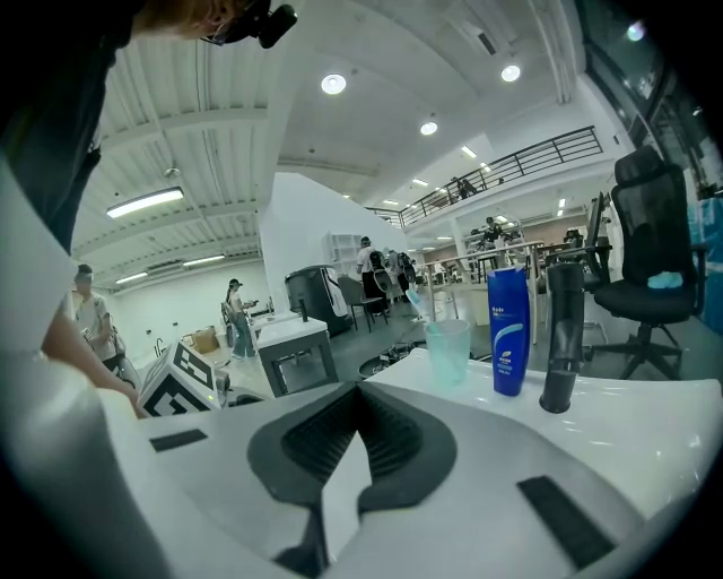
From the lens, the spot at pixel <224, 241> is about 124.6 in away.
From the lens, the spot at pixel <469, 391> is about 8.9 in away.
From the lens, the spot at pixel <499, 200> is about 136.5 in away.
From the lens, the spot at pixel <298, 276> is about 85.8 in away.
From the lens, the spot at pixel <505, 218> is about 181.7 in away.
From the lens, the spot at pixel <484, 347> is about 44.8 in away.
